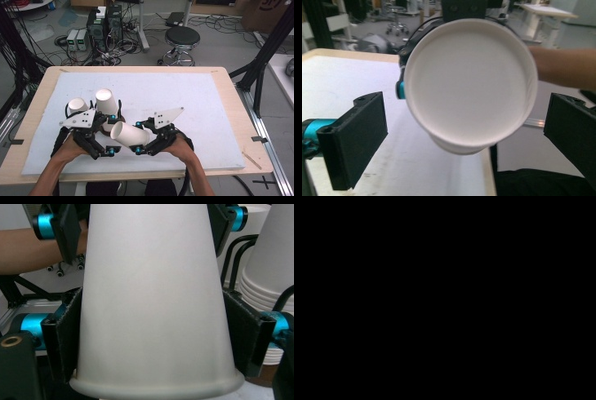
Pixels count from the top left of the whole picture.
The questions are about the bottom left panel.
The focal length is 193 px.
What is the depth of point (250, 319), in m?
0.074
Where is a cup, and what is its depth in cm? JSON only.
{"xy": [149, 270], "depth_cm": 7.3}
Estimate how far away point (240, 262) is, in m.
0.229
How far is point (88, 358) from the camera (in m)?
0.076
